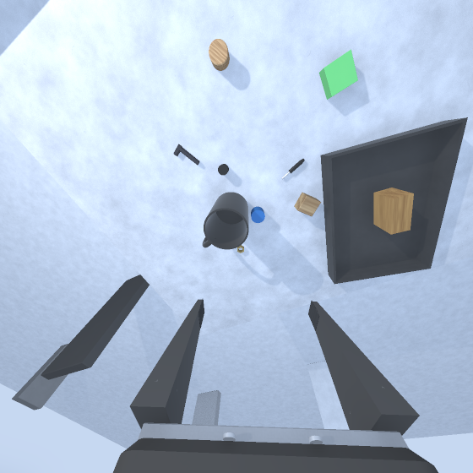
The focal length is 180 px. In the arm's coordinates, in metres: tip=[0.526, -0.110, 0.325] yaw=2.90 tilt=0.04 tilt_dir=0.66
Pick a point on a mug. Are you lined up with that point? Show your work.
Mug: pixel (227, 222)
Spot straight below the gripper: (250, 208)
Error right in the picture ≈ -0.051 m
Error up in the picture ≈ -0.032 m
Picture right, in the arm's axes = (cos(yaw), sin(yaw)) = (cos(2.90), sin(2.90)) = (-0.971, 0.239)
Picture up, in the arm's axes = (-sin(yaw), cos(yaw)) = (-0.239, -0.971)
Move = error right × picture right + error up × picture up = -0.051 × (-0.971, 0.239) + (-0.032) × (-0.239, -0.971) = (0.057, 0.019) m
Target = tip + move = (0.526, -0.110) + (0.057, 0.019) = (0.583, -0.091) m
Length of the move = √(0.057² + 0.019²) = 0.060 m
Lined up (within 0.02 m)? 0.060 ≥ 0.02, so no
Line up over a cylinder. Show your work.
Cylinder: pixel (258, 214)
Spot straight below the gripper: (250, 208)
Error right in the picture ≈ 0.014 m
Error up in the picture ≈ -0.007 m
Picture right, in the arm's axes = (cos(yaw), sin(yaw)) = (cos(2.90), sin(2.90)) = (-0.971, 0.239)
Picture up, in the arm's axes = (-sin(yaw), cos(yaw)) = (-0.239, -0.971)
Move = error right × picture right + error up × picture up = 0.014 × (-0.971, 0.239) + (-0.007) × (-0.239, -0.971) = (-0.012, 0.010) m
Target = tip + move = (0.526, -0.110) + (-0.012, 0.010) = (0.514, -0.100) m
Length of the move = √((-0.012)² + 0.010²) = 0.016 m
Lined up before moving (within 0.02 m)? 0.016 < 0.02, so yes
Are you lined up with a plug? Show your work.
Plug: pixel (294, 167)
Spot straight below the gripper: (250, 208)
Error right in the picture ≈ 0.079 m
Error up in the picture ≈ 0.082 m
Picture right, in the arm's axes = (cos(yaw), sin(yaw)) = (cos(2.90), sin(2.90)) = (-0.971, 0.239)
Picture up, in the arm's axes = (-sin(yaw), cos(yaw)) = (-0.239, -0.971)
Move = error right × picture right + error up × picture up = 0.079 × (-0.971, 0.239) + 0.082 × (-0.239, -0.971) = (-0.096, -0.061) m
Target = tip + move = (0.526, -0.110) + (-0.096, -0.061) = (0.430, -0.171) m
Length of the move = √((-0.096)² + (-0.061)²) = 0.114 m
Lined up (within 0.02 m)? 0.114 ≥ 0.02, so no
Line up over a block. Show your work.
Block: pixel (307, 204)
Spot straight below the gripper: (250, 208)
Error right in the picture ≈ 0.106 m
Error up in the picture ≈ 0.018 m
Picture right, in the arm's axes = (cos(yaw), sin(yaw)) = (cos(2.90), sin(2.90)) = (-0.971, 0.239)
Picture up, in the arm's axes = (-sin(yaw), cos(yaw)) = (-0.239, -0.971)
Move = error right × picture right + error up × picture up = 0.106 × (-0.971, 0.239) + 0.018 × (-0.239, -0.971) = (-0.107, 0.008) m
Target = tip + move = (0.526, -0.110) + (-0.107, 0.008) = (0.419, -0.102) m
Length of the move = √((-0.107)² + 0.008²) = 0.107 m
Lined up before moving (within 0.02 m)? 0.107 ≥ 0.02, so no
